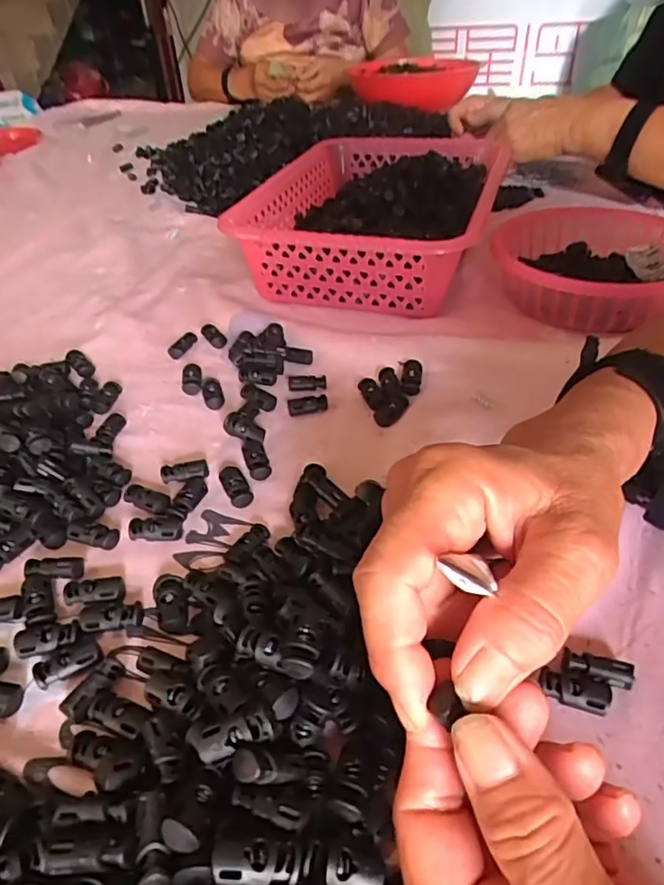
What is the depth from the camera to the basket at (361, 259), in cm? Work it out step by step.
Opposite edges: (219, 218), (488, 218)
Actual size across the line of sight ≈ 27.2 cm
Apparent size = 488 − 219 = 269 px
Focal length ≈ 570 px
Depth = focal length × actual size ÷ apparent size = 570 × 27.2 ÷ 269 = 57.6 cm
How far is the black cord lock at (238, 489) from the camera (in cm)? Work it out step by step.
Opposite edges: (225, 466), (246, 507)
Actual size across the line of sight ≈ 2.7 cm
Apparent size = √((246 − 225)² + (507 − 466)²) = 46 px
Depth = focal length × actual size ÷ apparent size = 570 × 2.7 ÷ 46 = 33.5 cm
